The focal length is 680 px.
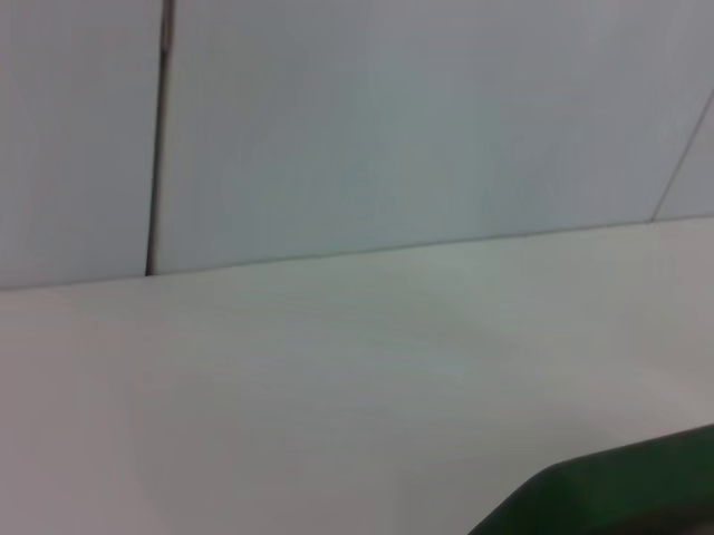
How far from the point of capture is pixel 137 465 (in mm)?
233

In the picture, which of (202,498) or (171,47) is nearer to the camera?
(202,498)

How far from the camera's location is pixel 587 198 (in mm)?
464

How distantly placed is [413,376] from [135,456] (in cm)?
12.5

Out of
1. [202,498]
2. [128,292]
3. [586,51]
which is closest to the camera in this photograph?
[202,498]

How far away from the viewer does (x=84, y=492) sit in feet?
0.72

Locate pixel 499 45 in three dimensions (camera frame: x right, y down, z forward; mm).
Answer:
(76, -116, 350)

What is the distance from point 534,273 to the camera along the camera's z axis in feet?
1.35

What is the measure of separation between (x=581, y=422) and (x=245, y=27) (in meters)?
0.22

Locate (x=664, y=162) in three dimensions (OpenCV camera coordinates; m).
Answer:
(0.221, -0.077, 0.483)

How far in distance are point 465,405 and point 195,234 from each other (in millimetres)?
151

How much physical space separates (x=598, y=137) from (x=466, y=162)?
10.2 centimetres

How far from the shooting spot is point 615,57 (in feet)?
1.30

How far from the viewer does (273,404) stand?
0.891 ft

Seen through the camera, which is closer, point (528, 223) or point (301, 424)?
point (301, 424)

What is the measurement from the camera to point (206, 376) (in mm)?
277

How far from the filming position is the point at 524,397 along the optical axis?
0.31m

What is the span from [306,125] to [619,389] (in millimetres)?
198

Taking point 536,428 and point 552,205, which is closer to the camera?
point 536,428

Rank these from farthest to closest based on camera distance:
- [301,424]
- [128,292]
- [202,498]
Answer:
[128,292]
[301,424]
[202,498]

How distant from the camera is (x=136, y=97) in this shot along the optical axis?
0.28 metres

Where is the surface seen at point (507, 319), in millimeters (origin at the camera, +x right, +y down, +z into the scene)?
(84, 26, 364)
